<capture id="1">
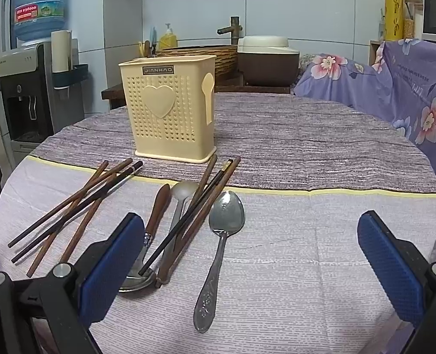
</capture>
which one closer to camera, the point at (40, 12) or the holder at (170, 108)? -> holder at (170, 108)
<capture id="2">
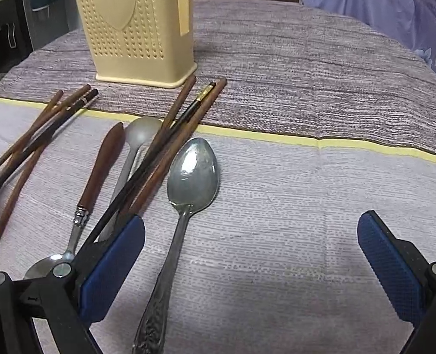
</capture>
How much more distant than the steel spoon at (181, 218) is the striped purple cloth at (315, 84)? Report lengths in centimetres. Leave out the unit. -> 10.4
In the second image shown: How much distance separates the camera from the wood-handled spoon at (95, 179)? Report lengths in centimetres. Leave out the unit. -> 19.0
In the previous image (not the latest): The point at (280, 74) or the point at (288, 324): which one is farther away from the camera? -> point at (280, 74)
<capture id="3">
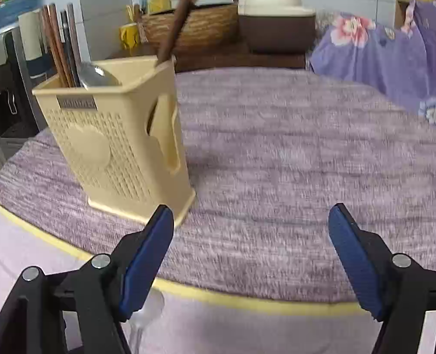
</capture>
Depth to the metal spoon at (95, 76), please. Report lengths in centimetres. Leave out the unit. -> 22.6
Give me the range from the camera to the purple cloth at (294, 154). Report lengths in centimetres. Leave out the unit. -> 33.5
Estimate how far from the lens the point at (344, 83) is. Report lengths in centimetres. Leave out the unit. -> 47.4
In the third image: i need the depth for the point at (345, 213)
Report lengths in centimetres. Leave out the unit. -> 10.1
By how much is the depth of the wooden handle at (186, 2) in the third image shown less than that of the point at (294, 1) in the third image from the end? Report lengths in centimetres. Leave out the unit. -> 94.1
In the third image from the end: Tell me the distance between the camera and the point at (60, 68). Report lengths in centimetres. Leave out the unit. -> 85.9
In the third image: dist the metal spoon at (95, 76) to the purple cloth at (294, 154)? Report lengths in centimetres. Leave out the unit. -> 25.5
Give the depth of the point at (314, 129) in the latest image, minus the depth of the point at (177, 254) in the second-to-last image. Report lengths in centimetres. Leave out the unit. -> 21.4
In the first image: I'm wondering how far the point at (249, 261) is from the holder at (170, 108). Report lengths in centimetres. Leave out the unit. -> 24.5
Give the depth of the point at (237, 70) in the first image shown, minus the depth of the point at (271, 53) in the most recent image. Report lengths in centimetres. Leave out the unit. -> 36.6
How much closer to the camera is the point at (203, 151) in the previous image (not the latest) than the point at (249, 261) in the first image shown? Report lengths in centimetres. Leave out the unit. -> 4.6
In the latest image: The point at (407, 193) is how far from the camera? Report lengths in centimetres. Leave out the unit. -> 24.4
